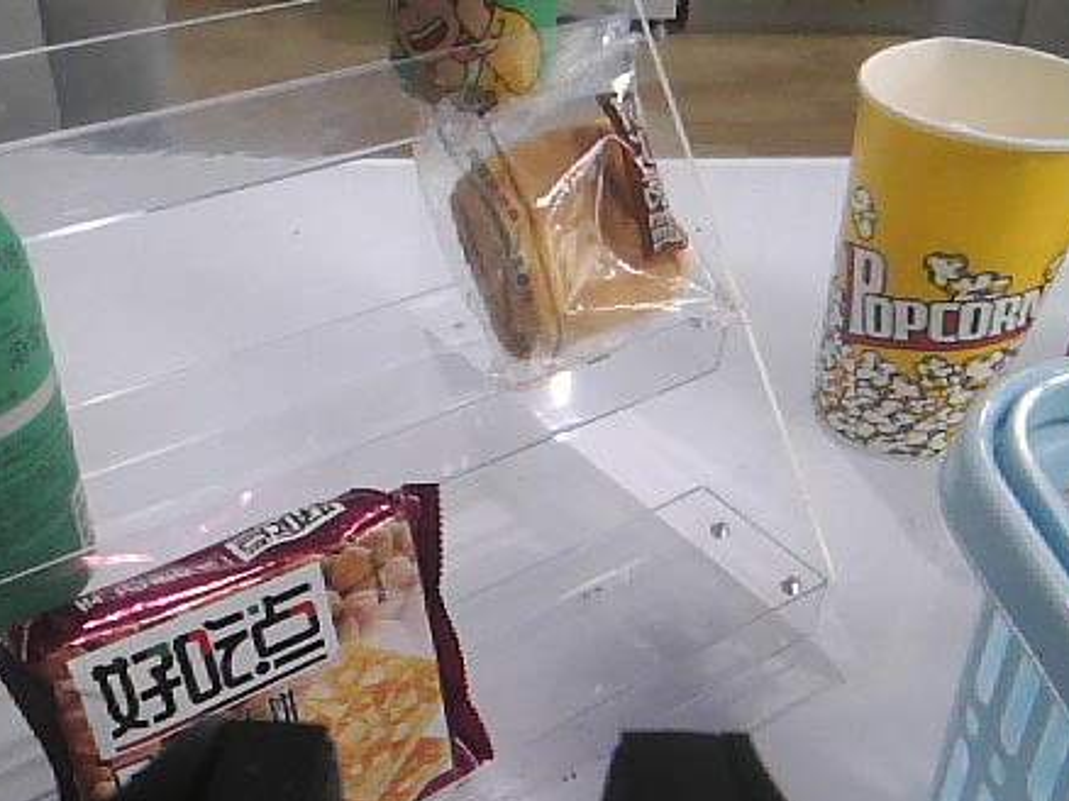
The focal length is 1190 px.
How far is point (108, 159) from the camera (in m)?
0.39
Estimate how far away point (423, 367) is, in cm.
67.8
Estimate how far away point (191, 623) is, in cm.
35.4
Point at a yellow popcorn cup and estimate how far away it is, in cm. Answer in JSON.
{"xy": [984, 140], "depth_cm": 49.8}
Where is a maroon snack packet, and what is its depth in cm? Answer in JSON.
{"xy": [313, 621], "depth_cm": 37.8}
